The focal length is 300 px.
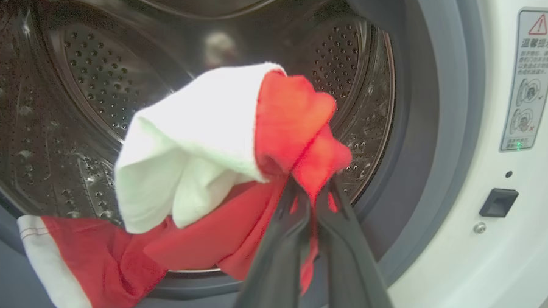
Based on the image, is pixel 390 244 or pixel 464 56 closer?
pixel 464 56

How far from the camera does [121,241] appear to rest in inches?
10.63

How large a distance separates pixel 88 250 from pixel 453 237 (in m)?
0.275

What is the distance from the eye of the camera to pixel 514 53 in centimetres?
13.1

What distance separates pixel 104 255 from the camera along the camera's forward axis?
10.05 inches

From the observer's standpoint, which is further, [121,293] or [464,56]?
[121,293]

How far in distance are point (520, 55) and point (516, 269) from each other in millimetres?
163

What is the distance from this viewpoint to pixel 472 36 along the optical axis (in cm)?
12.1

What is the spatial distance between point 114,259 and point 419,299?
244 millimetres

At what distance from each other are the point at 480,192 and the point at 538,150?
0.044 meters

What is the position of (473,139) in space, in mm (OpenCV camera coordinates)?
(111, -7, 154)

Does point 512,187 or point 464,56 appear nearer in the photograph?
point 464,56

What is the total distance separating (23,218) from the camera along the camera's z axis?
24.6cm

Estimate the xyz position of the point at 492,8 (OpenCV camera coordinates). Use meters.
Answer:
(0.100, -0.066, 0.118)

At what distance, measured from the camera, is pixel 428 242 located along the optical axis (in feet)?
0.642

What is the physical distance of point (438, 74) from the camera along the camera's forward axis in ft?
0.432

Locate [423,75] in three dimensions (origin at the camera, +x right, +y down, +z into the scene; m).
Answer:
(0.078, -0.040, 0.145)

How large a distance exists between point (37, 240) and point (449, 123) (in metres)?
0.293

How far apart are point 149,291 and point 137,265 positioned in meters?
0.026

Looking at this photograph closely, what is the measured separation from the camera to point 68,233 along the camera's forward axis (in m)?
0.258

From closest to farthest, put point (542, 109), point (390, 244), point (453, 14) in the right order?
point (453, 14) < point (542, 109) < point (390, 244)

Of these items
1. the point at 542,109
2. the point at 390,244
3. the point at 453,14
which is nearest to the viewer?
the point at 453,14

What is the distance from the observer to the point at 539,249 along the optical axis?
191mm
